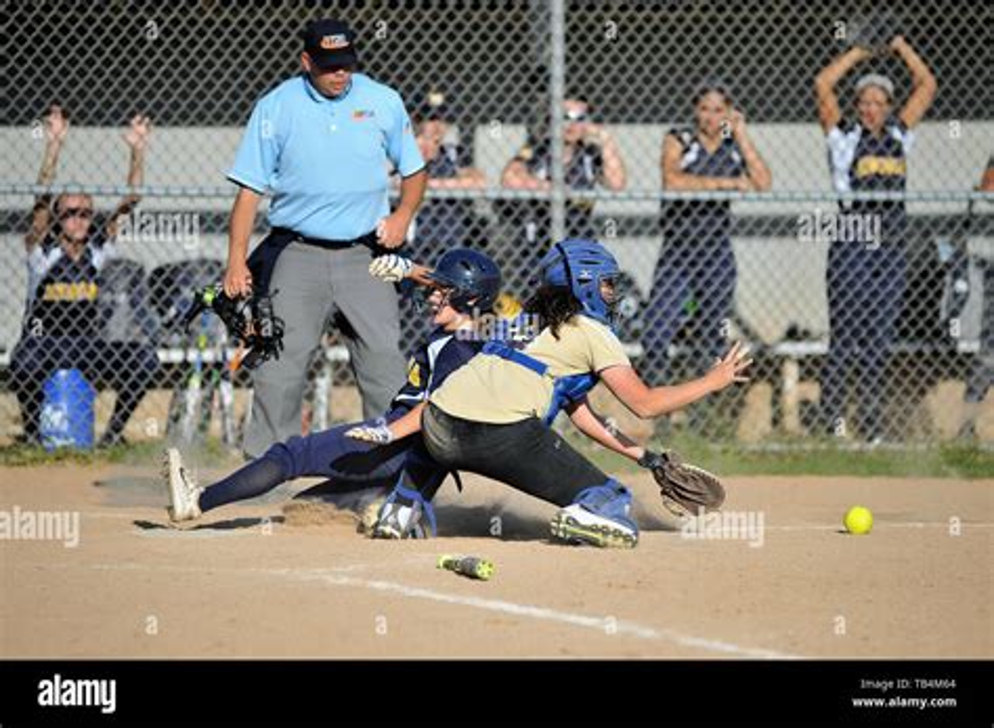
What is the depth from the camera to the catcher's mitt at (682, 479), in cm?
742.6
